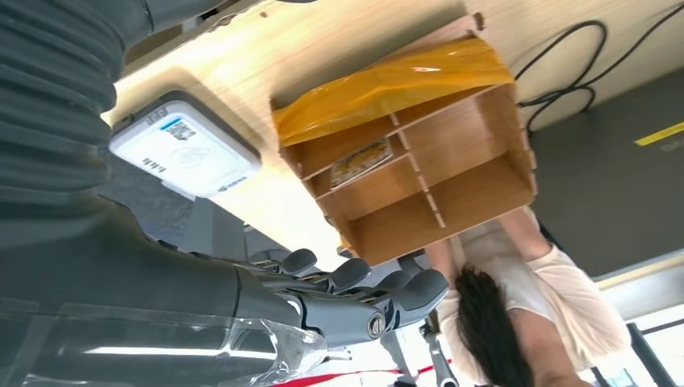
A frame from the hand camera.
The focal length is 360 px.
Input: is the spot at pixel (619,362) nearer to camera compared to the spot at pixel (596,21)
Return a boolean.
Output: false
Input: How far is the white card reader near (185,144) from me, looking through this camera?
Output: 31.2 cm
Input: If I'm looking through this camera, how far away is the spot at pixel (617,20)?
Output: 35.6 cm
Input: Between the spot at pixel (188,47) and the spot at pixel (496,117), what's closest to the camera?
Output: the spot at pixel (188,47)
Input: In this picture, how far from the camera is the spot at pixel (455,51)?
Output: 28.4 cm
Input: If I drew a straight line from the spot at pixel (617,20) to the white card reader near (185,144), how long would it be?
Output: 43.3 cm
